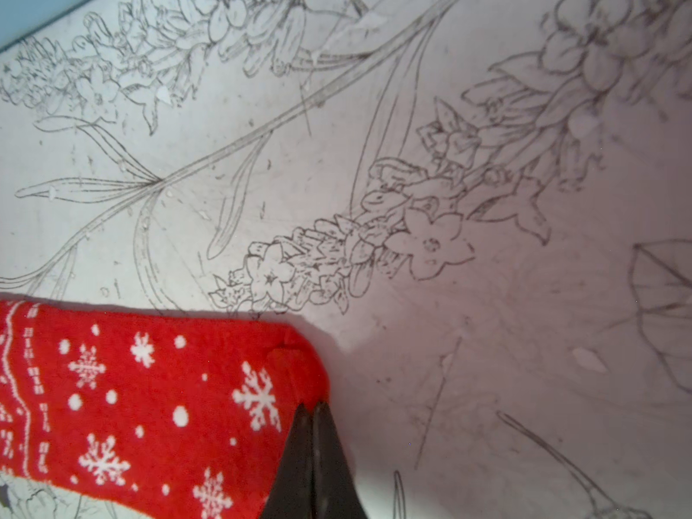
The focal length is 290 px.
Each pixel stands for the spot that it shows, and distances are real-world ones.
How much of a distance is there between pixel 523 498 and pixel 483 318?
5.1 centimetres

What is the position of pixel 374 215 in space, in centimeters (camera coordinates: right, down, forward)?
(0.8, -1.2, 8.9)

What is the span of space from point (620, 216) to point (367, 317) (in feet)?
0.219

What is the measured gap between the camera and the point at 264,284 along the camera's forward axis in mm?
98

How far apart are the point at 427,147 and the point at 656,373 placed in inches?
3.04

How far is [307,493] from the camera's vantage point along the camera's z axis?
0.207 feet

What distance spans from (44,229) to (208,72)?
0.334ft

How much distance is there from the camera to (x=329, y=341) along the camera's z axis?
97 millimetres

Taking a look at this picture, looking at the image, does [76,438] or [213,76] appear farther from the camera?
[76,438]

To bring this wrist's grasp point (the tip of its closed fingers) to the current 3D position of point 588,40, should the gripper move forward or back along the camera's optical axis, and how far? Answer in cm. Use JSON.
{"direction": "back", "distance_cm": 2.0}

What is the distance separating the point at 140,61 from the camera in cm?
9.6

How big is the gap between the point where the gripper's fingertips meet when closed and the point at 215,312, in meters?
0.049

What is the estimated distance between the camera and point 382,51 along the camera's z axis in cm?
8.3

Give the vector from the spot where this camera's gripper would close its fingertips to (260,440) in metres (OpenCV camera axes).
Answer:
(-0.019, 0.010, 0.005)

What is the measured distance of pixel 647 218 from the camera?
79 millimetres

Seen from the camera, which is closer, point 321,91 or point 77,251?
point 321,91

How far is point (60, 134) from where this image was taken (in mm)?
107

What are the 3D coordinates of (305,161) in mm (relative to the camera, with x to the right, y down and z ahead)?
(-13, -29, 91)

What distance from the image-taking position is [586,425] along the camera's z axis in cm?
8.7

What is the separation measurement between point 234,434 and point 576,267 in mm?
116

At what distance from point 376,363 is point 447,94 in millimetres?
75

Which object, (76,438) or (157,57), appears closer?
(157,57)

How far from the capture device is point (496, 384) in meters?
0.089

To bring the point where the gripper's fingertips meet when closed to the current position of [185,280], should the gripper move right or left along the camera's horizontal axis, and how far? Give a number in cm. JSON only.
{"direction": "left", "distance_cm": 5.0}

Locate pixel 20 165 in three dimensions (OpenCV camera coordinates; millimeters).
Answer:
(-145, -39, 113)
